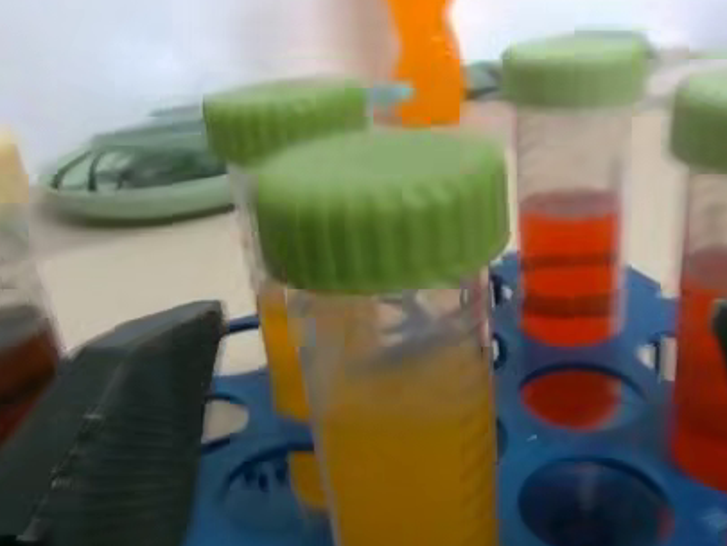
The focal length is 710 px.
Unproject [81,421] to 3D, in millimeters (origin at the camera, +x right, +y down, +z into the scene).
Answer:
(-25, 13, 65)

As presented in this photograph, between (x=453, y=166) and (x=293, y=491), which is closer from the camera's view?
(x=453, y=166)

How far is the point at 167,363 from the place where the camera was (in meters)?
0.083

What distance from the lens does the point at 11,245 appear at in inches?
5.38

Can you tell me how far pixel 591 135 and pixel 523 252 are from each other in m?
0.043

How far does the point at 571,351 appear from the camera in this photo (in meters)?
0.188

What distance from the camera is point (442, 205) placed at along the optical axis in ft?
0.275

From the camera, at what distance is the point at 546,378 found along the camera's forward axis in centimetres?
18.1

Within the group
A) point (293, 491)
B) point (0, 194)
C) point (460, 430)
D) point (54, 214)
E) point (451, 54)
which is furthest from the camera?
point (451, 54)

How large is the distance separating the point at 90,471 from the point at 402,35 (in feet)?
1.843

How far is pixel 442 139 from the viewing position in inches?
3.83

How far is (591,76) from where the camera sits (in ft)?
0.521

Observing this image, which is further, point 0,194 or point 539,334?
point 539,334

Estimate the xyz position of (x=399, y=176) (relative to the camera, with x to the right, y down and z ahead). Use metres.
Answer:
(0.004, -0.011, 0.084)

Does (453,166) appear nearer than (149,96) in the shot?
Yes

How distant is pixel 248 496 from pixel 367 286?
0.084 metres

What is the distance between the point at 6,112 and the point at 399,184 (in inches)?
21.56

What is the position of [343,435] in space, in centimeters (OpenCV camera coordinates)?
(-0.3, 2.4, 10.4)

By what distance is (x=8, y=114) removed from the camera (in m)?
0.547

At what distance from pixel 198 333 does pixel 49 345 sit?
75mm

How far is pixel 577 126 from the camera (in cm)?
16.5

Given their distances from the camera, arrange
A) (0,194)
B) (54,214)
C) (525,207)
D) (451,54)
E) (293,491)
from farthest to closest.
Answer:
(451,54), (54,214), (525,207), (293,491), (0,194)

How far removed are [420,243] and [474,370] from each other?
0.085 ft
